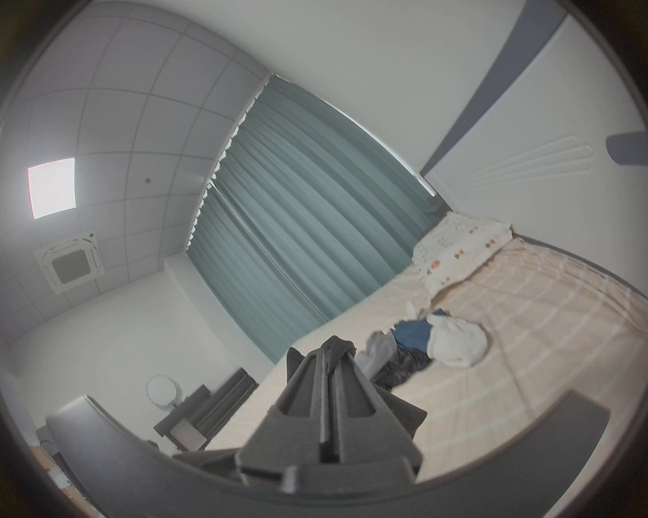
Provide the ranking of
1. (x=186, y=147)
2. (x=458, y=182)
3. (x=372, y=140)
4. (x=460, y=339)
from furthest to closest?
(x=186, y=147) → (x=372, y=140) → (x=458, y=182) → (x=460, y=339)

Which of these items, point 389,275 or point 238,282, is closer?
point 389,275

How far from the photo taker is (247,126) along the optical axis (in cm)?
173.8

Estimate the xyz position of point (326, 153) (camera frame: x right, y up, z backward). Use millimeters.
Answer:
(31, 1026, -1539)

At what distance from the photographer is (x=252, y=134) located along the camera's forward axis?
174.5cm

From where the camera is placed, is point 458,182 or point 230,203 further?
point 230,203

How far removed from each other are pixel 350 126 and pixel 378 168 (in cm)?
49.1

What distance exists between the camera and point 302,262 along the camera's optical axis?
1.977 m

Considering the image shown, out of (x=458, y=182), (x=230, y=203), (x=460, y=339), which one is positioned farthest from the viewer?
(x=230, y=203)

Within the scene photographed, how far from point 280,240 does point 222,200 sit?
1.127m

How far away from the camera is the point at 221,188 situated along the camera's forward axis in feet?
7.043

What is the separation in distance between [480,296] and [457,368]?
0.256 metres

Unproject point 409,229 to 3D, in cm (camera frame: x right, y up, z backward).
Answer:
(77.4, 27.4, -147.1)

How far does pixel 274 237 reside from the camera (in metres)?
2.020

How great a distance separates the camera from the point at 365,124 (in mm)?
1176

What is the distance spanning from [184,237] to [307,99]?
2.937 m

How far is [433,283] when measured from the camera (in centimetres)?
64.7

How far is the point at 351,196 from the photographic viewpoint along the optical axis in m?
1.579

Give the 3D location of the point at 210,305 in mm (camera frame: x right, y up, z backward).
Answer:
(-1990, -810, -2699)

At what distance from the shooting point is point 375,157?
1.401 m

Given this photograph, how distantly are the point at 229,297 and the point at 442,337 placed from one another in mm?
3047

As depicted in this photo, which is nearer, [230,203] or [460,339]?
[460,339]

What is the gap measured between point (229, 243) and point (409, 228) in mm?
2313
